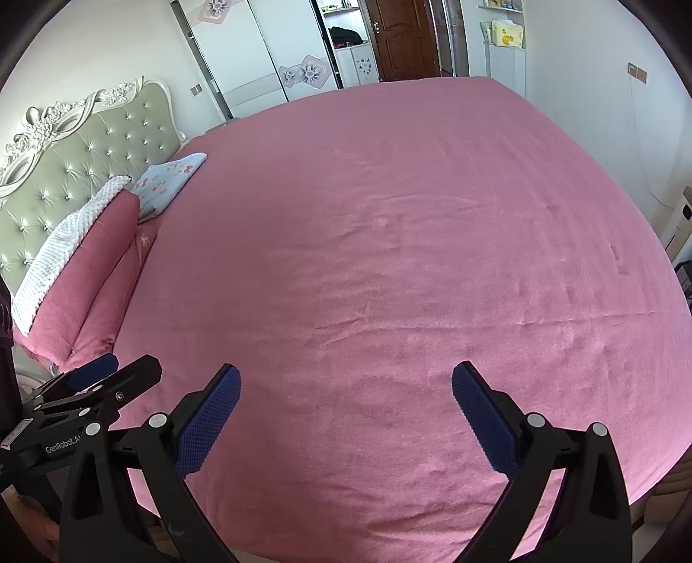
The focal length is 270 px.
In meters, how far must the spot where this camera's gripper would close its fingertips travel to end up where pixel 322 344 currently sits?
0.297

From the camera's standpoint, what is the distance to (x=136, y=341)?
0.548 meters

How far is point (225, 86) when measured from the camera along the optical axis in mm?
1814

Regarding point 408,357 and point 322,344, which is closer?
point 408,357

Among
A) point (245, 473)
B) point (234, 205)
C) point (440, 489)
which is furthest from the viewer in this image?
point (234, 205)

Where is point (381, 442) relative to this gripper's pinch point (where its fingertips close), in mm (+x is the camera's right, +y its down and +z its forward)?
(48, 166, 183)

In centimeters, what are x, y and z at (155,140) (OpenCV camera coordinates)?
(-119.5, -94.2, 115.3)

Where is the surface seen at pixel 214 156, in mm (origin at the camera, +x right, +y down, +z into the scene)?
(-645, -665, 1079)

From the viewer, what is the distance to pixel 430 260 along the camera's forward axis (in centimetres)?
45.2

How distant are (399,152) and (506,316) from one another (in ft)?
1.783

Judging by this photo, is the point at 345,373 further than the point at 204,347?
No

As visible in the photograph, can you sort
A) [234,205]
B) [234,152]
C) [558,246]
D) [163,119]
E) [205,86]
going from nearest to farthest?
[558,246], [234,205], [234,152], [163,119], [205,86]

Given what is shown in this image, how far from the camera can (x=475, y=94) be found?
0.874 metres

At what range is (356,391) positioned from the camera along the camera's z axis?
36.5 centimetres

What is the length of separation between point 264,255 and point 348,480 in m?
0.475

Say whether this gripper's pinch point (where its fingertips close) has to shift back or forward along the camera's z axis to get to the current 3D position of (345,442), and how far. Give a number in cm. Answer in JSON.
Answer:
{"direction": "forward", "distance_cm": 19.4}

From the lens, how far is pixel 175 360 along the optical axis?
19.02 inches

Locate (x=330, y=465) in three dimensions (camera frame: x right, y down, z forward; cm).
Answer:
(-2.0, 24.0, 30.9)

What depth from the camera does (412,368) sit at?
14.23 inches

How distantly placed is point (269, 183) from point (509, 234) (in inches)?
26.38

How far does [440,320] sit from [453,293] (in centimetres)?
5.4

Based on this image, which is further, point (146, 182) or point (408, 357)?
point (146, 182)

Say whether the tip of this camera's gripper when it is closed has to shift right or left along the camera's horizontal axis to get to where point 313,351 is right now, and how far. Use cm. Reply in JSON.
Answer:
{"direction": "left", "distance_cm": 5.2}

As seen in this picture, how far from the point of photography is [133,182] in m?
1.040

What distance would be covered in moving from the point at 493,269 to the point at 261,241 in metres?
0.503

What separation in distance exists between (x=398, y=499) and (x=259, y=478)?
0.206m

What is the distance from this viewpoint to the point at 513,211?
0.463 metres
